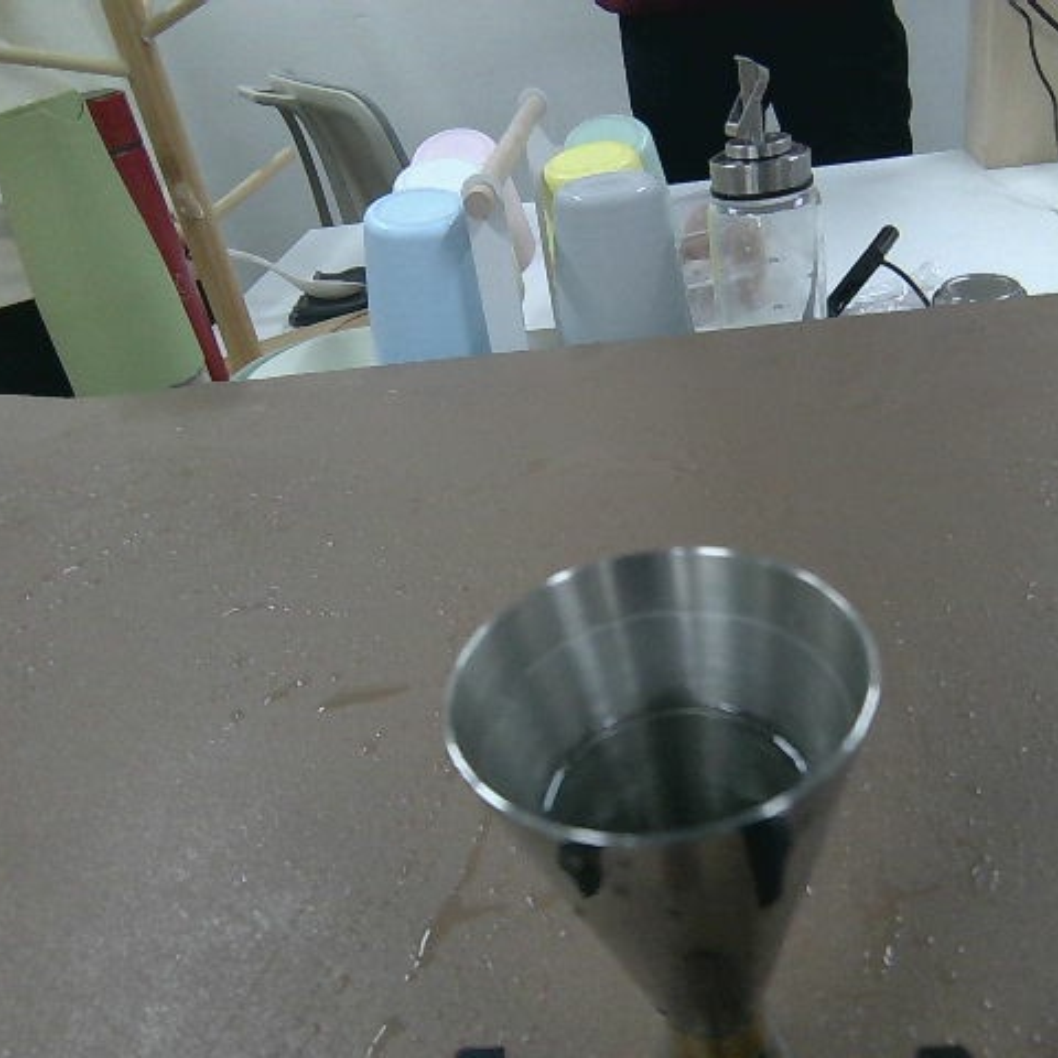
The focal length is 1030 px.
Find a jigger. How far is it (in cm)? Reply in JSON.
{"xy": [662, 717], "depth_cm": 13.6}
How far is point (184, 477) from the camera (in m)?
0.426
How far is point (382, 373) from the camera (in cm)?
49.2
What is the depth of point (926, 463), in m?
0.364
